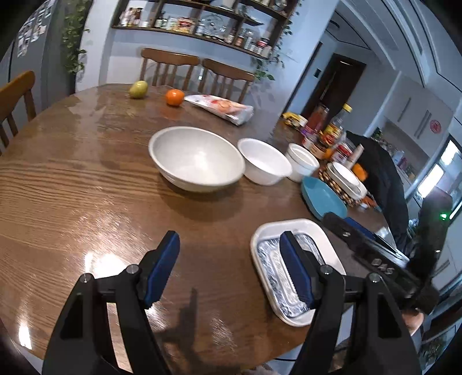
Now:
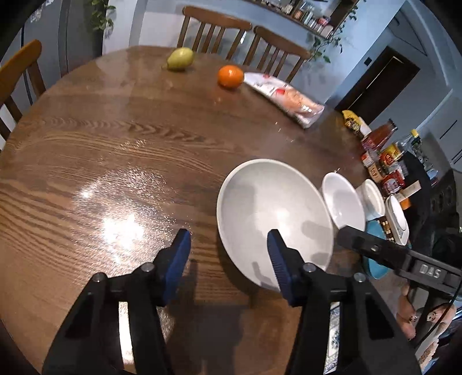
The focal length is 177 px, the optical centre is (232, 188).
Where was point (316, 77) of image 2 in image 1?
[265, 96]
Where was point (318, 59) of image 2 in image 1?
[263, 79]
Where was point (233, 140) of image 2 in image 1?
hidden
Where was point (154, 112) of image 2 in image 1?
[120, 121]
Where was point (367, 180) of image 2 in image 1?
[294, 146]
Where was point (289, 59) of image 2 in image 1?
[237, 85]
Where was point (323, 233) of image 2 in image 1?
[235, 164]
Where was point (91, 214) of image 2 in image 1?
[76, 170]
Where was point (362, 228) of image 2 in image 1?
[289, 172]
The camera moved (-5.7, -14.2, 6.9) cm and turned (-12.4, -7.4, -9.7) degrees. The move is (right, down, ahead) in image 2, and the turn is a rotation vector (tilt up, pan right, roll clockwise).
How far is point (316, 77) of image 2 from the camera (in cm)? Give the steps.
In image 1: (265, 96)
Lens distortion: too large to triangulate
Estimated depth ≈ 119.1 cm
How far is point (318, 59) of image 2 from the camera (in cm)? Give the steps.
In image 1: (263, 79)
Lens distortion: too large to triangulate
Estimated depth ≈ 102.3 cm
